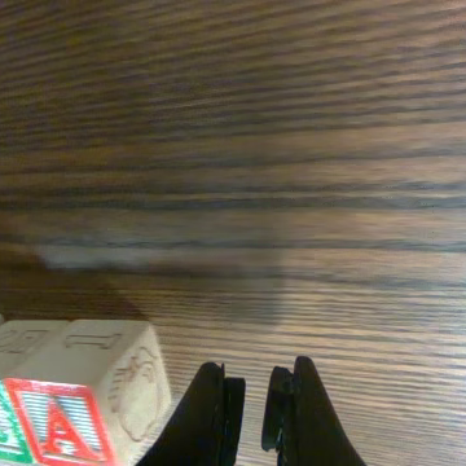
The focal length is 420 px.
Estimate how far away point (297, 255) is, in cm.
10.5
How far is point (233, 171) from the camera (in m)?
0.103
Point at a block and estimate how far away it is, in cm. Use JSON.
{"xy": [89, 392], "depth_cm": 10.2}
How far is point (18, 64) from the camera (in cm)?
11.4
